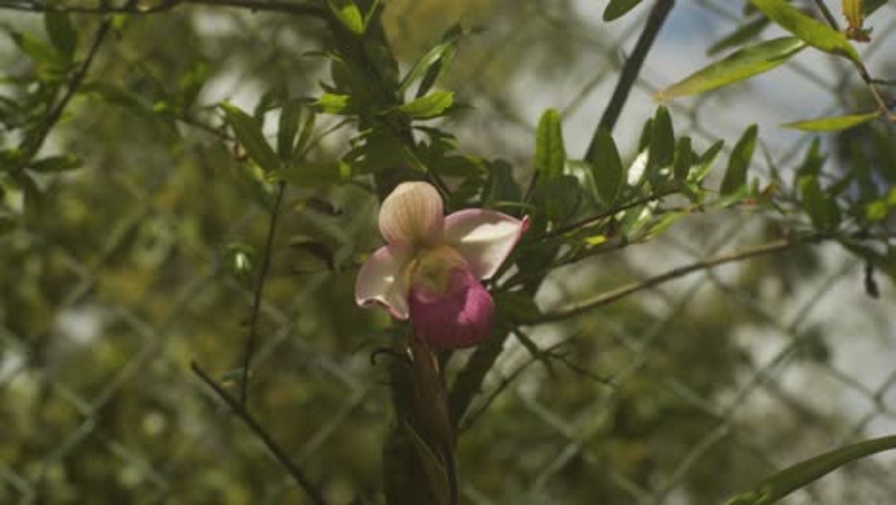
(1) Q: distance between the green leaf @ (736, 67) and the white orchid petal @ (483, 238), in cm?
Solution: About 9.5 centimeters.
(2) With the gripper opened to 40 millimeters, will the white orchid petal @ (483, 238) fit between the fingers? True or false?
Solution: True.
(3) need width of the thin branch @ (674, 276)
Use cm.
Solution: About 0.4 centimeters.
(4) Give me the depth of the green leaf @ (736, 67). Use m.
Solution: About 0.612 meters.
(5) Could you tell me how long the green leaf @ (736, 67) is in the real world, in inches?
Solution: About 1.9 inches.
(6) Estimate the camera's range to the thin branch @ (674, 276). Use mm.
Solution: About 833 millimeters.
